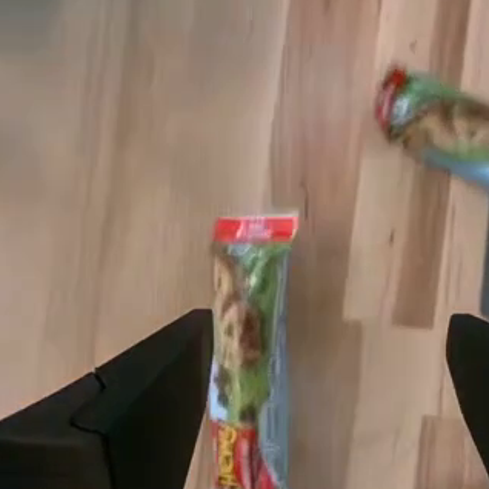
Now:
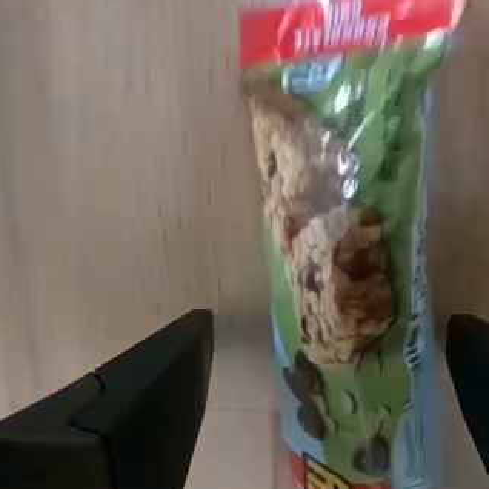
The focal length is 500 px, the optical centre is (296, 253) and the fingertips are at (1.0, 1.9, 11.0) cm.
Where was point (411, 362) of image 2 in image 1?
[271, 377]
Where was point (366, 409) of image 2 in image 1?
[246, 389]
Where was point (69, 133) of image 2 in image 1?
[134, 261]
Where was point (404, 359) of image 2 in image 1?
[267, 374]
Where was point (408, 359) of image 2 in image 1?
[269, 375]
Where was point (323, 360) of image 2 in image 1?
[230, 366]
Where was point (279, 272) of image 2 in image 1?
[217, 328]
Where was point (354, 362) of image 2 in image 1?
[243, 367]
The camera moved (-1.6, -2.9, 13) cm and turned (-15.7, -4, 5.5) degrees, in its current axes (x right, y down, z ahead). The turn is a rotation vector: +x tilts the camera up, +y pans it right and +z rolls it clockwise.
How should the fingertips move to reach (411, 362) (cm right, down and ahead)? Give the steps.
In image 1: (271, 377)
Lens distortion: small
Corrected for the turn = (271, 377) rotated by (15.7, 4, -5.5) degrees = (311, 238)
Disparity in y = 238 - 362 = -124 px
Pixels from centre = 238 - 253 = -15 px
Depth = (focal length * move down - pixels from centre * move ahead) / disparity = (500 * (-2.9) - (-15) * 13) / (-124) = (-1450 - (-195)) / (-124) = -1255 / (-124) = 10.1 cm
Right of the camera = (x - centre x) * depth / focal length = (411 - 296) * 10.1 / 500 = 2.3 cm
Down from the camera = (y - centre y) * depth / focal length = (362 - 253) * 10.1 / 500 = 2.2 cm
Offset = (right, down, depth) - fingertips = (2.3, 2.2, 10.1) - (1.0, 1.9, 11.0) = (1.3, 0.3, -0.9) cm
Would closing now pinch that exact spot? yes
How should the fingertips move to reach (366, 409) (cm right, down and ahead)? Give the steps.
In image 1: (246, 389)
Lens distortion: small
Corrected for the turn = (246, 389) rotated by (15.7, 4, -5.5) degrees = (289, 251)
Disparity in y = 251 - 409 = -158 px
Pixels from centre = 251 - 253 = -2 px
Depth = (focal length * move down - pixels from centre * move ahead) / disparity = (500 * (-2.9) - (-2) * 13) / (-158) = (-1450 - (-26)) / (-158) = -1424 / (-158) = 9.0 cm
Right of the camera = (x - centre x) * depth / focal length = (366 - 296) * 9.0 / 500 = 1.3 cm
Down from the camera = (y - centre y) * depth / focal length = (409 - 253) * 9.0 / 500 = 2.8 cm
Offset = (right, down, depth) - fingertips = (1.3, 2.8, 9.0) - (1.0, 1.9, 11.0) = (0.3, 0.9, -2.0) cm
Would closing now pinch that exact spot? yes
